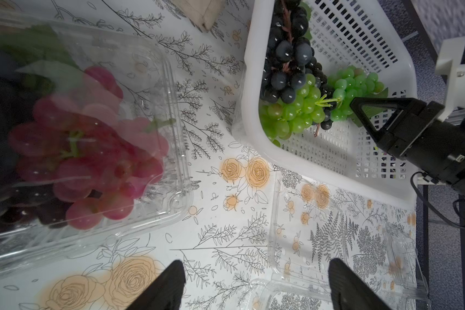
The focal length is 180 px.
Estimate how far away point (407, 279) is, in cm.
51.9
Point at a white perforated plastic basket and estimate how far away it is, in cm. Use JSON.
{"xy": [356, 38], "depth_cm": 30.2}
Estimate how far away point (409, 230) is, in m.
0.55
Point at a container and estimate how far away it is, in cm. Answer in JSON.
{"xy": [81, 148], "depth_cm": 10.5}
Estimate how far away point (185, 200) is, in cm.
20.1
